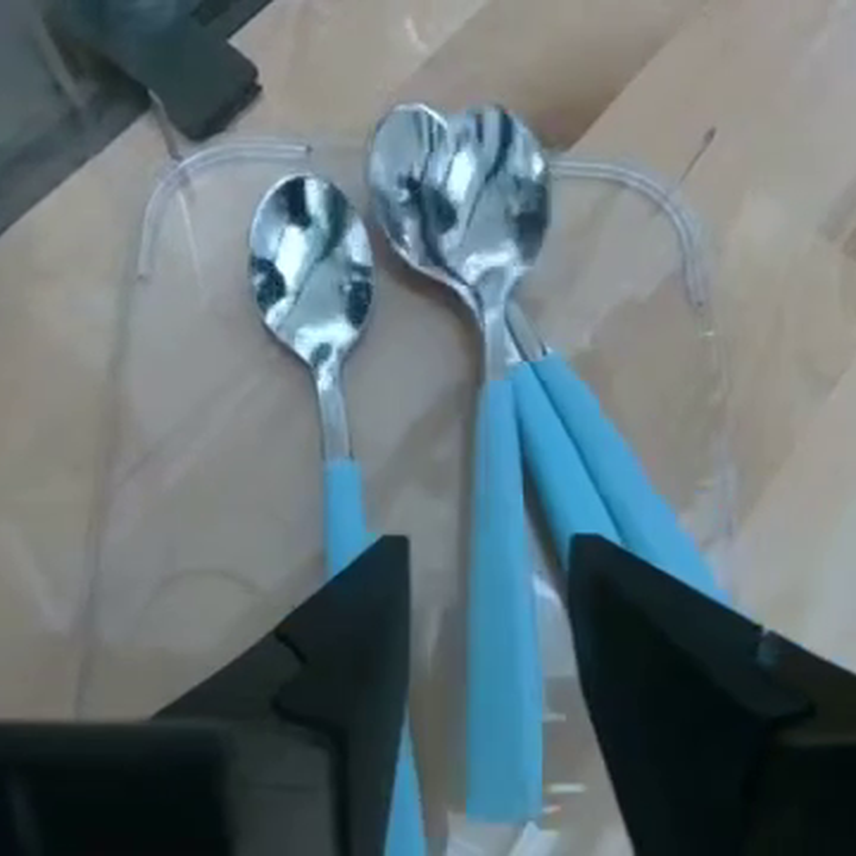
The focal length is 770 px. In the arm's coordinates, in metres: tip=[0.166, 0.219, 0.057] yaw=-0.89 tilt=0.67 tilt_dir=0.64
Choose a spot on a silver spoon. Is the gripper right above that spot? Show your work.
Silver spoon: pixel (310, 250)
Going straight down, the gripper lands at: (461, 593)
Gap right in the image ≈ -0.033 m
Gap up in the image ≈ 0.080 m
Image right, in the arm's axes = (cos(yaw), sin(yaw)) = (cos(-0.89), sin(-0.89)) = (0.629, -0.777)
Image up, in the arm's axes = (-sin(yaw), cos(yaw)) = (0.777, 0.629)
Move = gap right × image right + gap up × image up = -0.033 × (0.629, -0.777) + 0.080 × (0.777, 0.629) = (0.041, 0.076) m
Target = tip + move = (0.166, 0.219) + (0.041, 0.076) = (0.207, 0.295) m
Length of the move = √(0.041² + 0.076²) = 0.086 m
Lined up (within 0.02 m)? 0.086 ≥ 0.02, so no
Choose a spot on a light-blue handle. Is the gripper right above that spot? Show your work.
Light-blue handle: pixel (500, 593)
Going straight down, the gripper lands at: (461, 593)
Gap right in the image ≈ 0.007 m
Gap up in the image ≈ -0.001 m
Image right, in the arm's axes = (cos(yaw), sin(yaw)) = (cos(-0.89), sin(-0.89)) = (0.629, -0.777)
Image up, in the arm's axes = (-sin(yaw), cos(yaw)) = (0.777, 0.629)
Move = gap right × image right + gap up × image up = 0.007 × (0.629, -0.777) + (-0.001) × (0.777, 0.629) = (0.004, -0.006) m
Target = tip + move = (0.166, 0.219) + (0.004, -0.006) = (0.170, 0.213) m
Length of the move = √(0.004² + (-0.006)²) = 0.007 m
Lined up (within 0.02 m)? 0.007 < 0.02, so yes
